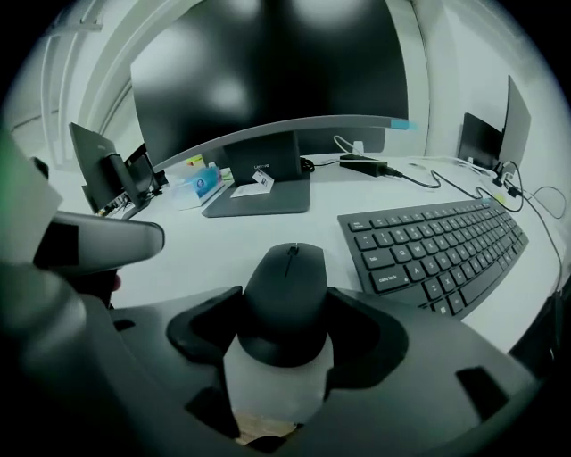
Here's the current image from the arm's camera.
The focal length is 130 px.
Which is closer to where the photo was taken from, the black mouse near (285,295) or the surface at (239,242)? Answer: the black mouse near (285,295)
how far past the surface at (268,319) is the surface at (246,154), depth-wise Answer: about 7.6 inches
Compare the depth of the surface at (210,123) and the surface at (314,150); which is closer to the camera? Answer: the surface at (210,123)
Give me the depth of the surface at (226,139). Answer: about 7.7 inches
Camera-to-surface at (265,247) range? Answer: about 6.5 inches
